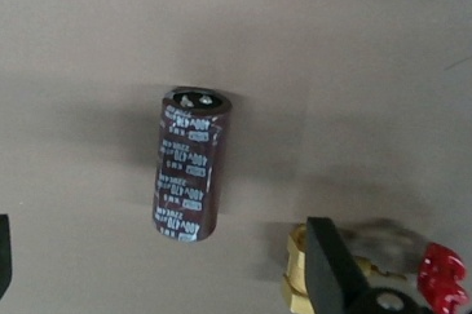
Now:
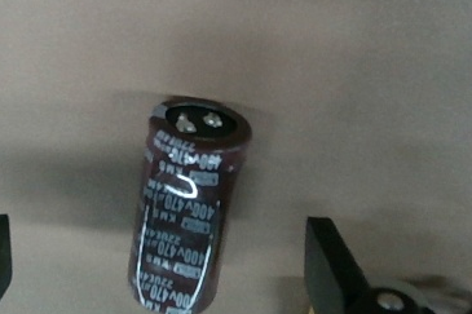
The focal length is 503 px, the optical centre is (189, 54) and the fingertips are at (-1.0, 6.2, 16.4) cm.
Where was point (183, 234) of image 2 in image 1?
[187, 178]
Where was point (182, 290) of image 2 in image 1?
[189, 219]
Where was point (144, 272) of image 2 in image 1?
[162, 208]
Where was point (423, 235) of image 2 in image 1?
[370, 187]
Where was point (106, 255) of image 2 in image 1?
[132, 192]
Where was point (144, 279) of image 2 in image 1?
[162, 214]
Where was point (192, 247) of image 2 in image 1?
[194, 187]
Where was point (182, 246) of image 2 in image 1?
[188, 186]
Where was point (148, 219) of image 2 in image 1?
[163, 168]
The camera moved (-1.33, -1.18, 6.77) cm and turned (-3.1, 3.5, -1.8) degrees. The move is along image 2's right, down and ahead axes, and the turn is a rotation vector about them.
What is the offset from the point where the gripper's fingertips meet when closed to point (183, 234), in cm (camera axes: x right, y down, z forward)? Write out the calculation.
In image 1: (187, 178)
Lens distortion: small
Corrected for the turn = (187, 178) rotated by (3.1, -3.5, 1.8) degrees = (153, 149)
Disparity in y = 149 − 234 = -85 px
Pixels from centre = 149 − 54 = 95 px
Depth = (focal length × move down − pixels from centre × move ahead) ÷ disparity = (503 × (-1.18) − 95 × 6.77) ÷ (-85) = (-593.54 − 643.15) ÷ (-85) = -1236.69 ÷ (-85) = 14.5 cm
Right of the camera = (x − centre x) × depth ÷ focal length = (183 − 189) × 14.5 ÷ 503 = -0.2 cm
Down from the camera = (y − centre y) × depth ÷ focal length = (234 − 54) × 14.5 ÷ 503 = 5.2 cm
Offset = (right, down, depth) − fingertips = (-0.2, 5.2, 14.5) − (-1.0, 6.2, 16.4) = (0.8, -1.0, -1.9) cm
If I closed now, would that point be between the fingertips? maybe
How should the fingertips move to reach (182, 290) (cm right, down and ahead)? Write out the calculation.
In image 1: (189, 219)
Lens distortion: small
Corrected for the turn = (189, 219) rotated by (3.1, -3.5, 1.8) degrees = (154, 189)
Disparity in y = 189 − 290 = -101 px
Pixels from centre = 189 − 54 = 135 px
Depth = (focal length × move down − pixels from centre × move ahead) ÷ disparity = (503 × (-1.18) − 135 × 6.77) ÷ (-101) = (-593.54 − 913.95) ÷ (-101) = -1507.49 ÷ (-101) = 14.9 cm
Right of the camera = (x − centre x) × depth ÷ focal length = (182 − 189) × 14.9 ÷ 503 = -0.2 cm
Down from the camera = (y − centre y) × depth ÷ focal length = (290 − 54) × 14.9 ÷ 503 = 7.0 cm
Offset = (right, down, depth) − fingertips = (-0.2, 7.0, 14.9) − (-1.0, 6.2, 16.4) = (0.8, 0.8, -1.5) cm
If I closed now, would that point be between the fingertips? yes
